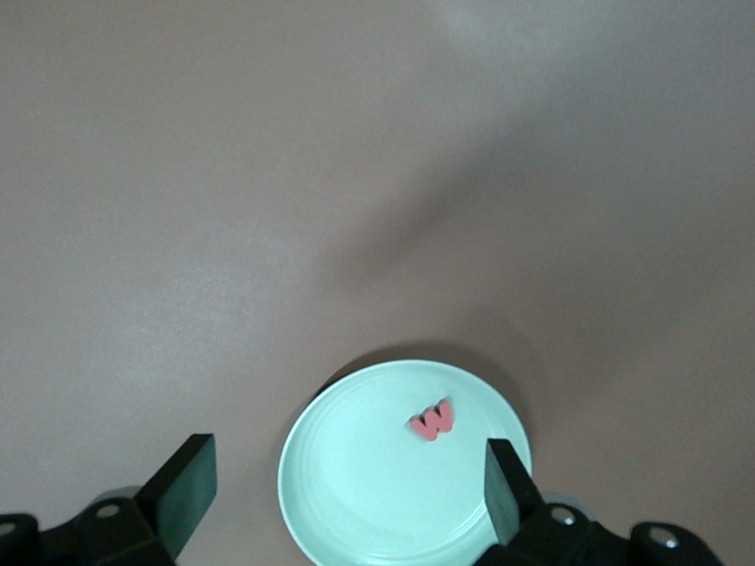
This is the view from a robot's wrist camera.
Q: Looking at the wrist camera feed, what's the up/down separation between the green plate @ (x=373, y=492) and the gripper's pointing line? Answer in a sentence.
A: To bring the jaws onto the green plate vertically in the wrist view, the gripper should travel 0.127 metres down.
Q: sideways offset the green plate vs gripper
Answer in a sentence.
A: Lining my fingers up with the green plate takes a sideways move of 0.003 metres right.
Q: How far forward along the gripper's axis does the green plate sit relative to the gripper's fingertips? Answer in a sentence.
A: The along-axis distance from the fingertips to the green plate works out to 0.207 metres.
